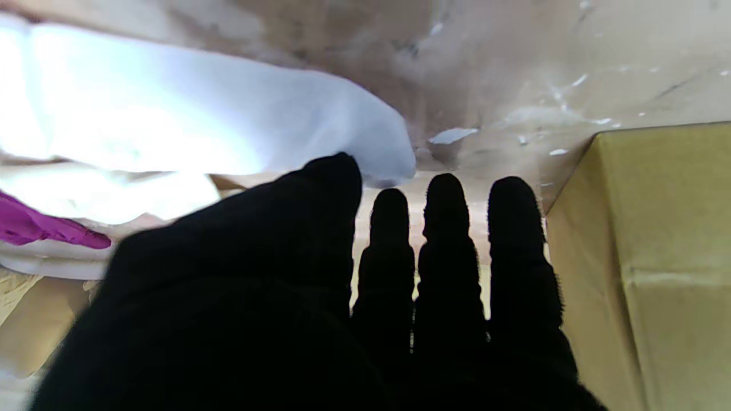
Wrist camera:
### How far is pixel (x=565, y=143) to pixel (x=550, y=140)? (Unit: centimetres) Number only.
0.7

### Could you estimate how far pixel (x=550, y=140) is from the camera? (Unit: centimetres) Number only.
12.6

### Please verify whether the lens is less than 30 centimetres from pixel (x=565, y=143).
Yes

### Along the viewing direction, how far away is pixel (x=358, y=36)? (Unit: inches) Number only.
3.5

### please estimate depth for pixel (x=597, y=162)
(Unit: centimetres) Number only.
12.0

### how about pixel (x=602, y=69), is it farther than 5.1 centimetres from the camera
Yes

